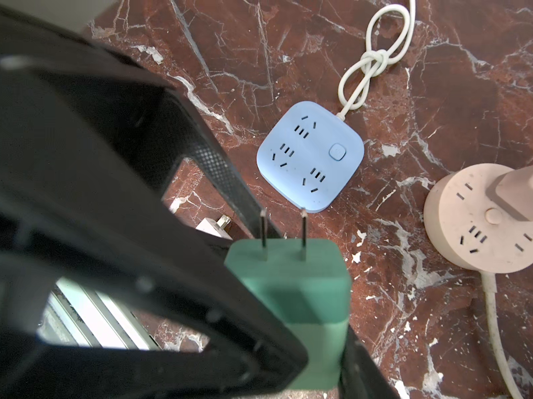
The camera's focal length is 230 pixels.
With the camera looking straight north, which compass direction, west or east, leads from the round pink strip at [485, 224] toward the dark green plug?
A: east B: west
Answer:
B
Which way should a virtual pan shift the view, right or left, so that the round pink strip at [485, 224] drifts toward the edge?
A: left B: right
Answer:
A
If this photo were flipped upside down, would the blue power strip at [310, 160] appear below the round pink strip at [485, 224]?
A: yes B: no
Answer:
A
